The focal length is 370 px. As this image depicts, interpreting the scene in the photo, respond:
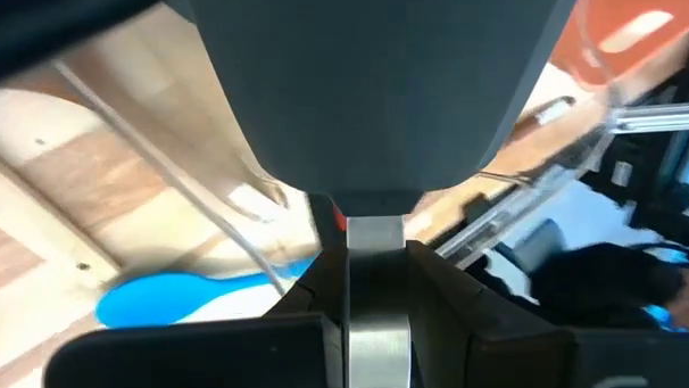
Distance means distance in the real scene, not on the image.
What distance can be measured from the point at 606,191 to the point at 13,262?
67.0 centimetres

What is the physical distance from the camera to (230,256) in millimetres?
244

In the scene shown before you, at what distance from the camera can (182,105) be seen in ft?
0.586

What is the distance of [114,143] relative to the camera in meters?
0.174

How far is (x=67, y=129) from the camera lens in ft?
0.531

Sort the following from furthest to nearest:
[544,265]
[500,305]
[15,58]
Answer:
[544,265] → [15,58] → [500,305]

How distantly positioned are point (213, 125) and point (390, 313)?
141mm

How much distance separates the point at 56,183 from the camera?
172 millimetres

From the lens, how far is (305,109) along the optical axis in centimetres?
7.6

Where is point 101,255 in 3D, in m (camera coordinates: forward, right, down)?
(0.199, -0.130, 0.033)

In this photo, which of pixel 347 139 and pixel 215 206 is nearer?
pixel 347 139

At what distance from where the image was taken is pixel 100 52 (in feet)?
0.500

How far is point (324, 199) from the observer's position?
148 mm

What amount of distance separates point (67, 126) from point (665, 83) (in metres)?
0.517

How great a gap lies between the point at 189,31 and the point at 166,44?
1.1 cm

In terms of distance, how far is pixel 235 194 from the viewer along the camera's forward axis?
21.9 cm

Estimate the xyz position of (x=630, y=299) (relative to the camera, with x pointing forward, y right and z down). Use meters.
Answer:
(0.484, 0.388, 0.143)

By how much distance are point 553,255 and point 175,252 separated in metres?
0.602

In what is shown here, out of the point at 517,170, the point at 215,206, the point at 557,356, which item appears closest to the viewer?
the point at 557,356

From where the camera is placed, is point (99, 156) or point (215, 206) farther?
point (215, 206)

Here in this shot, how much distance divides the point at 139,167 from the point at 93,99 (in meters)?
0.038

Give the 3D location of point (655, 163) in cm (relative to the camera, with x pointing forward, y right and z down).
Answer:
(45.9, 40.1, -4.0)

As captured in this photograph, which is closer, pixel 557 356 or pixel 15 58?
pixel 557 356
